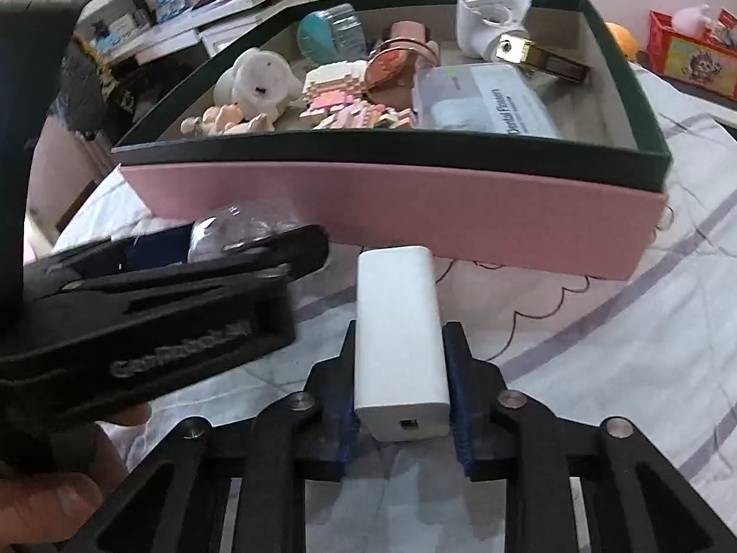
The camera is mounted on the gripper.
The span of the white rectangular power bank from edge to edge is 0.9 in.
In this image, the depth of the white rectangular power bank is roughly 3.7 in.
